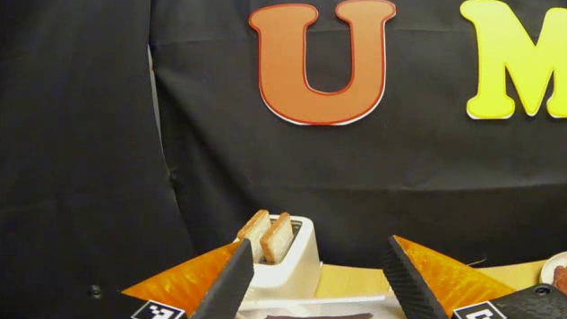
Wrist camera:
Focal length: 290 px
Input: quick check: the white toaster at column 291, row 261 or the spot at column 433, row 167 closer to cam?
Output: white toaster at column 291, row 261
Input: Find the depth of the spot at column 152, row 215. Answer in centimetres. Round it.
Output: 64
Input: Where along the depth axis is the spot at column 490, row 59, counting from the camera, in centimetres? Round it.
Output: 41
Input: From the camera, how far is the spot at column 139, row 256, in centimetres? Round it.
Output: 61
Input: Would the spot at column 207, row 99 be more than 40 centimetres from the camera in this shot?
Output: Yes
